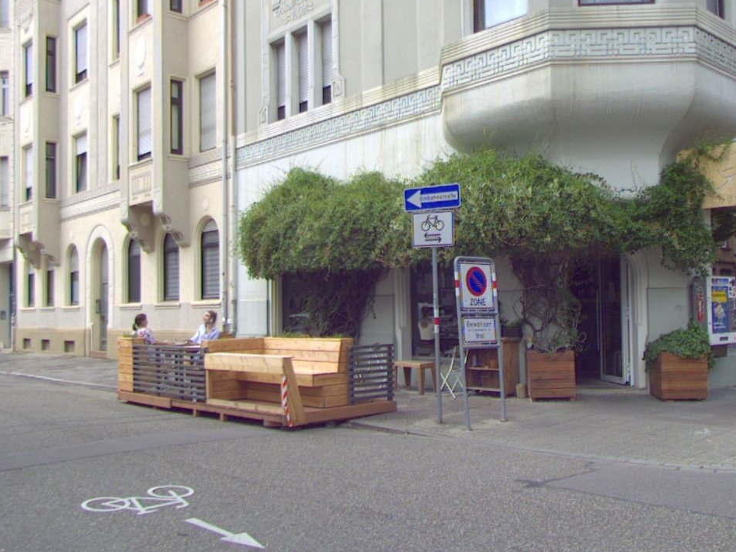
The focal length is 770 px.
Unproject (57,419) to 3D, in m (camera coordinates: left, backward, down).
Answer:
(4.33, -10.72, 1.93)

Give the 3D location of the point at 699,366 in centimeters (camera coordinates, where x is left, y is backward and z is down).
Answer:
(-477, -1115, 126)

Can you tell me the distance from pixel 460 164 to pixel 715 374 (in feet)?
17.0

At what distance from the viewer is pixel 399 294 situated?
14301 millimetres

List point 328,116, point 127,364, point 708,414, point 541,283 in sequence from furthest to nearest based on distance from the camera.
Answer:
point 328,116
point 127,364
point 541,283
point 708,414

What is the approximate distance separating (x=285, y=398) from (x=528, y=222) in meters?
4.09

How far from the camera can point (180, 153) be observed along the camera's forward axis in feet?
65.8

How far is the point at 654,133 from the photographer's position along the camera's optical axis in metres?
11.3

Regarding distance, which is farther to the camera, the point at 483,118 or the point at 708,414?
the point at 483,118

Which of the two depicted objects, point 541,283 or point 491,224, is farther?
point 541,283

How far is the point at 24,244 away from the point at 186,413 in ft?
64.3

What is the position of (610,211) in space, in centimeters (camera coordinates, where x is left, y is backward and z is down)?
(-350, -1114, -89)

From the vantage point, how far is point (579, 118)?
11.1 meters

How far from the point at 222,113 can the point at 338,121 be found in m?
4.64

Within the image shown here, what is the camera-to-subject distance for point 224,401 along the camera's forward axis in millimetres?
10997

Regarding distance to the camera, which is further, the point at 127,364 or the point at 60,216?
the point at 60,216

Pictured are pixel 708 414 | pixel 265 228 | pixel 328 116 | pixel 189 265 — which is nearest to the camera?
pixel 708 414

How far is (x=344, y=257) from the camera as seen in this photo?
13.3 m

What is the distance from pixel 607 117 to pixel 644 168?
101cm

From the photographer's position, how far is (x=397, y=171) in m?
14.2

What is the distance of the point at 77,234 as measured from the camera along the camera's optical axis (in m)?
25.9

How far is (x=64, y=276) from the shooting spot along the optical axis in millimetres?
26773

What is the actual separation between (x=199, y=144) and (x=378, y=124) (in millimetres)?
7135
